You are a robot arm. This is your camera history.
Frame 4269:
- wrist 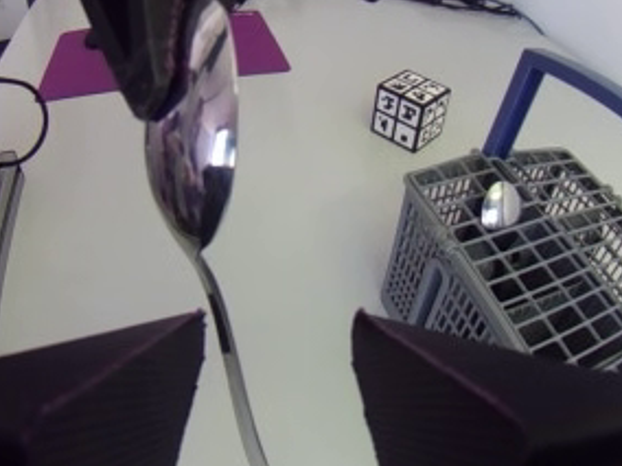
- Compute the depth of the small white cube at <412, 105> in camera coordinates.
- About 49.6 centimetres
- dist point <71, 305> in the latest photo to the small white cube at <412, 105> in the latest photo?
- About 37.6 centimetres
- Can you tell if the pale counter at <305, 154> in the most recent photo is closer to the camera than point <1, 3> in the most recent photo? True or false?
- True
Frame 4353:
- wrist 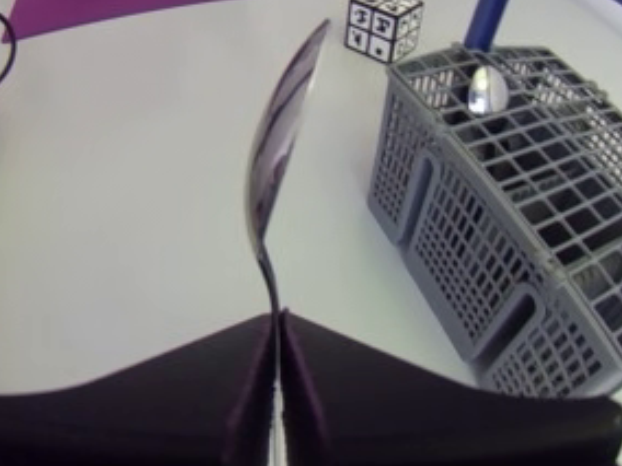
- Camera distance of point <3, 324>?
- About 28.7 centimetres
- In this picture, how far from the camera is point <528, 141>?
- About 25.2 centimetres
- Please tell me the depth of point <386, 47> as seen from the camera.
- About 49.0 centimetres
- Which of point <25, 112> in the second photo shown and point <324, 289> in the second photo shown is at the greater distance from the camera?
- Point <25, 112> in the second photo shown
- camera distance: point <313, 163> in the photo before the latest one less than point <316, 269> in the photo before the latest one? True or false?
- False
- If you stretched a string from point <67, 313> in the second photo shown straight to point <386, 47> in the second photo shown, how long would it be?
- About 39.5 centimetres
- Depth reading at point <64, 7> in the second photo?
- About 56.8 centimetres
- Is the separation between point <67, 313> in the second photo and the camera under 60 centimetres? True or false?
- True
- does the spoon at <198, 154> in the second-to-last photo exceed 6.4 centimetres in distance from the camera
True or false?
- True
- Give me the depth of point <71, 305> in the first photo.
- About 35.8 centimetres
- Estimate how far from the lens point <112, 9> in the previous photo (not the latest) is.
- About 8.6 centimetres
